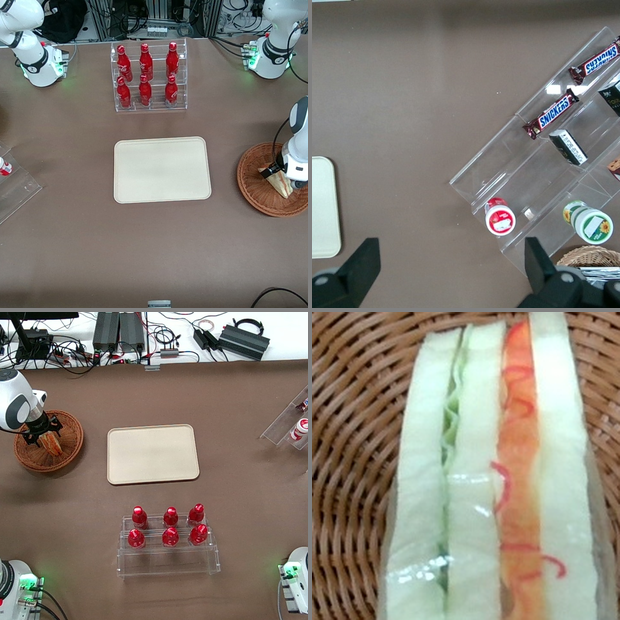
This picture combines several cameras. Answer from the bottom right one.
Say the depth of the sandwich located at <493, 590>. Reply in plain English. Measured from the camera, the sandwich located at <493, 590> is 12.1 centimeters away.
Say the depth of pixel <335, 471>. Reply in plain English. Measured from the camera, pixel <335, 471> is 21.3 centimeters away.
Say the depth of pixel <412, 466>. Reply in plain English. Measured from the camera, pixel <412, 466> is 14.8 centimeters away.
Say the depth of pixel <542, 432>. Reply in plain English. Measured from the camera, pixel <542, 432> is 14.4 centimeters away.
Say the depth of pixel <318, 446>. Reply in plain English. Measured from the camera, pixel <318, 446> is 21.3 centimeters away.
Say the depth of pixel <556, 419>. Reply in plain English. Measured from the camera, pixel <556, 419> is 14.6 centimeters away.
